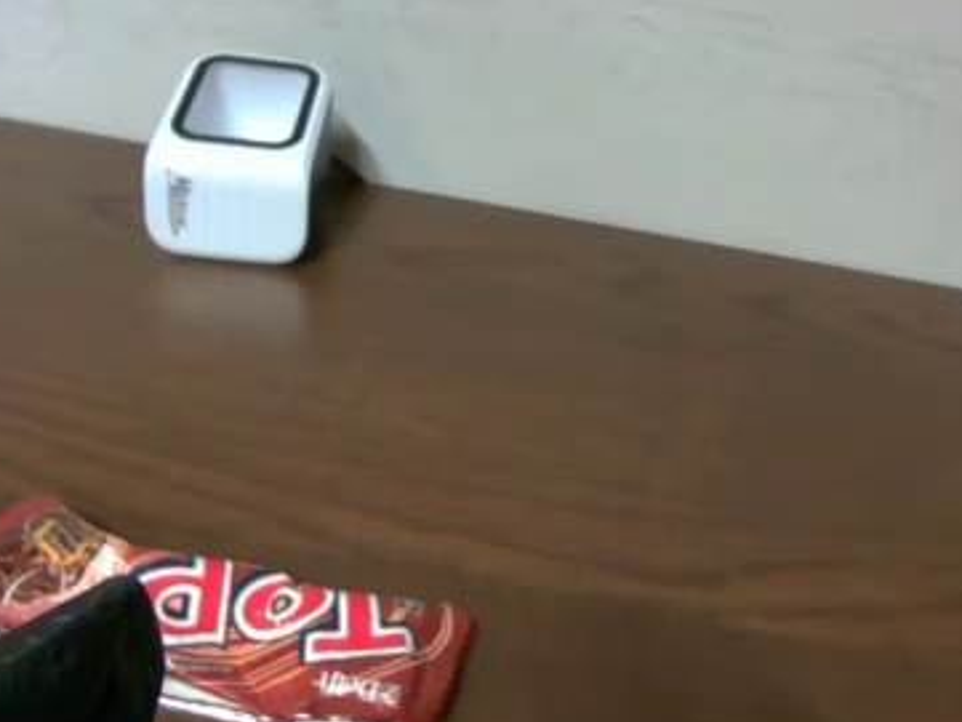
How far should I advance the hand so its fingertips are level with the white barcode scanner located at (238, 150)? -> Close to 15.1 in.
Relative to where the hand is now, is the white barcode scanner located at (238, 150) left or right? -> From what I can see, left.
